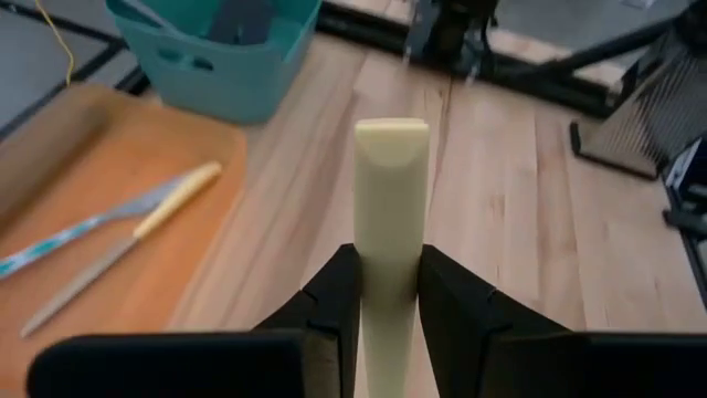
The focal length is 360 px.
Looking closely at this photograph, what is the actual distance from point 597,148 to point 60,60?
6.890 ft

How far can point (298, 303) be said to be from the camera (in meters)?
0.070

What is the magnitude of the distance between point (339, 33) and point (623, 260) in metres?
0.515

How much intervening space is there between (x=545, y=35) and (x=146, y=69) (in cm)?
276.0

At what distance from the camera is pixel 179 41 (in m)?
0.340

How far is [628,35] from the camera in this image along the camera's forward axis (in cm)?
47.7

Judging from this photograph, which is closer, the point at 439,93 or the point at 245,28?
the point at 245,28

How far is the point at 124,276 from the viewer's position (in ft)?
1.059

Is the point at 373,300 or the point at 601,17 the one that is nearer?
the point at 373,300

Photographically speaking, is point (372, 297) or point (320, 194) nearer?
point (372, 297)

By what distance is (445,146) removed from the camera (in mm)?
484

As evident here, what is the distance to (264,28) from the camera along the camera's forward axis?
1.448 ft

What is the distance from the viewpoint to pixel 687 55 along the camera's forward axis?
39.0 cm

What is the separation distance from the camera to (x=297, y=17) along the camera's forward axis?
563 mm

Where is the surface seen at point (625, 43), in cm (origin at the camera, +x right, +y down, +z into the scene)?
(36.5, -21.5, 48.0)

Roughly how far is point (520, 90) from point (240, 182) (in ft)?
1.517

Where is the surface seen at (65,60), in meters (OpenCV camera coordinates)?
(-1.329, -0.648, 1.616)

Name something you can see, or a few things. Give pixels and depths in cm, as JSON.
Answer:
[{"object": "yellow-handled knife", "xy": [389, 222], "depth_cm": 9.2}]
